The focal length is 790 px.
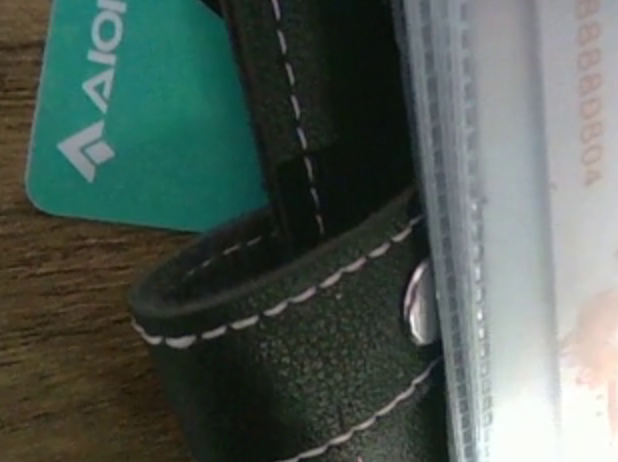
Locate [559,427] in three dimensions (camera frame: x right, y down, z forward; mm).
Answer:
(26, 21, 82)

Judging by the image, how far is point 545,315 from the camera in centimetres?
7.6

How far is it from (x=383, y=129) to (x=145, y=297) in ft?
0.088

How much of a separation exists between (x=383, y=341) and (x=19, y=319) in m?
0.035

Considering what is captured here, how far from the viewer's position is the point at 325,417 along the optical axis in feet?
0.239

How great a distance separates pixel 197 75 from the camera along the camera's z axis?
71mm

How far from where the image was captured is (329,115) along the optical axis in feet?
0.233

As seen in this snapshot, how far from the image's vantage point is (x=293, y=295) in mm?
67

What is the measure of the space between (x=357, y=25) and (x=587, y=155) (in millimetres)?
24

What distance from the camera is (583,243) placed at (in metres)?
0.074

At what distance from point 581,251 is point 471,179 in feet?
0.052

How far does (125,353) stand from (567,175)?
0.152 ft

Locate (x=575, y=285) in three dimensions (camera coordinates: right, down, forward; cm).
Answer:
(2.6, 0.5, 7.6)

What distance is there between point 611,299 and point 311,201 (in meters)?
0.032

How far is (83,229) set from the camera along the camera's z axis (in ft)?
0.241

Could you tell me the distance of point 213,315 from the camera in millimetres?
65

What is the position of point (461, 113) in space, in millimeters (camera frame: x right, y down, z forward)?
(12, -9, 64)

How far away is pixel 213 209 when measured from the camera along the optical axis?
77mm
